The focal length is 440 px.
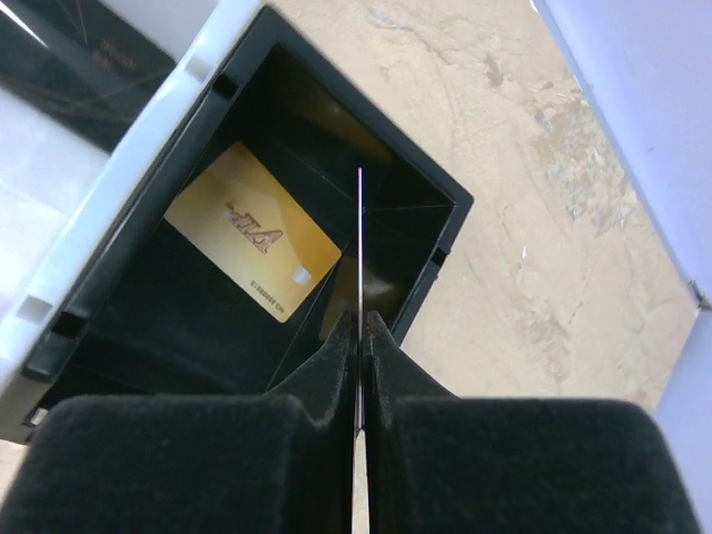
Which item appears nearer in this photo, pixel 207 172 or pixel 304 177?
pixel 207 172

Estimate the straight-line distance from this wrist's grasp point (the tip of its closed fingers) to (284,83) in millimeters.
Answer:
101

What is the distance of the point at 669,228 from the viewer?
45.3cm

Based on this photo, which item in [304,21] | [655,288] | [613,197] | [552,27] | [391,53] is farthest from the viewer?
[655,288]

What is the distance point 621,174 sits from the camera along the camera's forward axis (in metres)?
0.400

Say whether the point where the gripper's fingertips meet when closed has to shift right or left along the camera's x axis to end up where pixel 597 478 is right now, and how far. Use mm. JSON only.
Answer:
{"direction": "right", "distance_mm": 18}

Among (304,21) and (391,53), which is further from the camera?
(391,53)

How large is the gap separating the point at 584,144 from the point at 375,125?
0.885ft

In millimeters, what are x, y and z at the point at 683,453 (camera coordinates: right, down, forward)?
(344, 194, 463)

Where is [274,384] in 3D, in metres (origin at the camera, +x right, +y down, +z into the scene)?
(-0.050, 0.062, 0.244)

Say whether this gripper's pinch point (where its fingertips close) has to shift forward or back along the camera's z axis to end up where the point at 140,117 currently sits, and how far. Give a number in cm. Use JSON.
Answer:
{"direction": "back", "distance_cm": 1.8}

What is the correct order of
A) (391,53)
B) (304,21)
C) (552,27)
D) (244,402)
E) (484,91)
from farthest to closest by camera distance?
1. (552,27)
2. (484,91)
3. (391,53)
4. (304,21)
5. (244,402)

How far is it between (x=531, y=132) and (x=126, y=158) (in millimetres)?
295

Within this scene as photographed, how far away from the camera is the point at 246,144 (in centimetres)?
22.2

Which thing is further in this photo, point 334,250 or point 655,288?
point 655,288

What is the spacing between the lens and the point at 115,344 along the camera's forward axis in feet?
0.662

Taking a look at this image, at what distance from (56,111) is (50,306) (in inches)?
4.05

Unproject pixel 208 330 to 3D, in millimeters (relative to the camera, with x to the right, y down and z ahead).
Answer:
(-79, 30, 222)

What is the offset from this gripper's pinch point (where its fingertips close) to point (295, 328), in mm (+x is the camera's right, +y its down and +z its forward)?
(-37, 16, 97)

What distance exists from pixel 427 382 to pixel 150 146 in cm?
10.9

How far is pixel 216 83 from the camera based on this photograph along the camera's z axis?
5.57 inches

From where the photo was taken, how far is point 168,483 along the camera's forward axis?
31 mm

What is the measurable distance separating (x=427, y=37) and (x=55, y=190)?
8.96 inches

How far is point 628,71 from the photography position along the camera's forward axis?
351 millimetres

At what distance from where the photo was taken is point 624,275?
1.376 ft

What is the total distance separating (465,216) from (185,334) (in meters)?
0.148

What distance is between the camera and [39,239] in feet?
0.601
